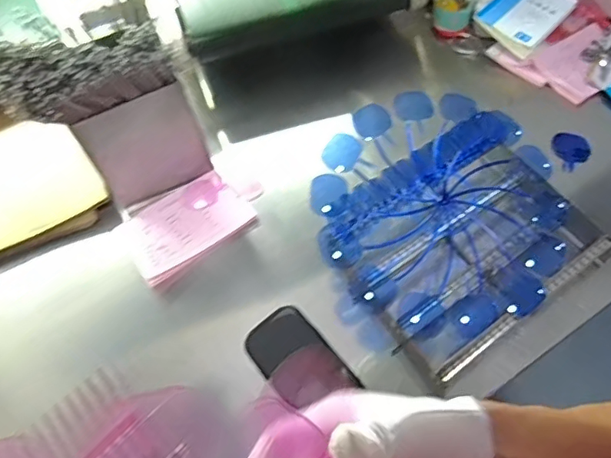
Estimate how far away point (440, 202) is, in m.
0.692
